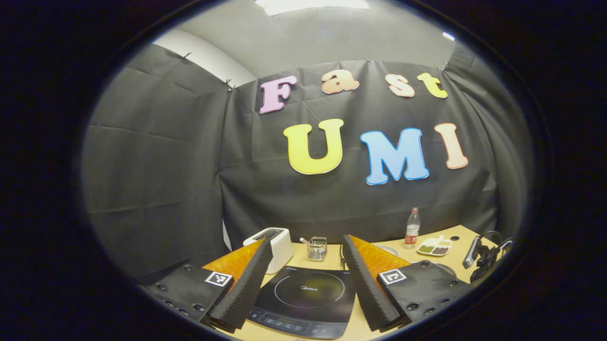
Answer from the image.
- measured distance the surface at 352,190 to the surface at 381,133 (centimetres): 40.2
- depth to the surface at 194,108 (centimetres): 79.9
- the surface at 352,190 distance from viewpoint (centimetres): 77.4
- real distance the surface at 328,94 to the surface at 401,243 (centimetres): 108.6
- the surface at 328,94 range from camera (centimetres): 85.5
